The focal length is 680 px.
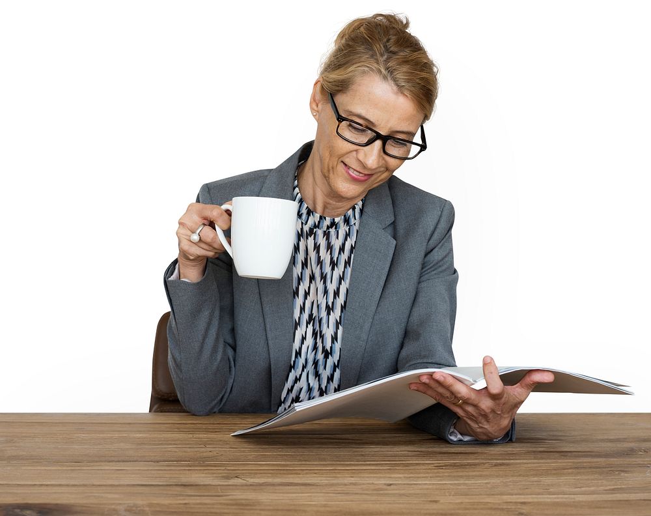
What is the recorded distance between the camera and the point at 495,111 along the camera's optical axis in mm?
2881

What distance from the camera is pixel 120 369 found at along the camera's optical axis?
2926mm

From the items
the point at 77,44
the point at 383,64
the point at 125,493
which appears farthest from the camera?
the point at 77,44

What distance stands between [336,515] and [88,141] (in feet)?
7.86

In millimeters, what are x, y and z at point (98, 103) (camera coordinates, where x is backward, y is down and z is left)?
(-2822, -642, 946)

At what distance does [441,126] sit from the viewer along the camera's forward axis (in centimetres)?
288

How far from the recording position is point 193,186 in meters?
2.87

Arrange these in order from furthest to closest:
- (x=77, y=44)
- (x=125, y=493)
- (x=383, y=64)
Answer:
1. (x=77, y=44)
2. (x=383, y=64)
3. (x=125, y=493)

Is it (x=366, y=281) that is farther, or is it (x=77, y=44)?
(x=77, y=44)

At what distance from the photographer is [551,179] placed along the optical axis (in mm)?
2885

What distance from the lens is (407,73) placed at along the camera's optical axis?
152cm

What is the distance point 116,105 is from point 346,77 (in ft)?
5.24

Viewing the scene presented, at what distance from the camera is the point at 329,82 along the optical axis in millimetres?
1583

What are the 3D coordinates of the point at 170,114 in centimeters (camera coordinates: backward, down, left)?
(-285, -60, 65)

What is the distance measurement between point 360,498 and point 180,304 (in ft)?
2.31

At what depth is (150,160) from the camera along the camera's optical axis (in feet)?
9.35

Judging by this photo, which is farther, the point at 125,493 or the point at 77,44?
the point at 77,44

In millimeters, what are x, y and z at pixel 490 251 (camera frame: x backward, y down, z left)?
(-2904, -29, -708)

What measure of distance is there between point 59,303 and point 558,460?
2.34 meters

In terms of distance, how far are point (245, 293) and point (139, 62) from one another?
5.18 ft

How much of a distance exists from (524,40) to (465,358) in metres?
1.38

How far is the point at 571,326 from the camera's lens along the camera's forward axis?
2936 mm
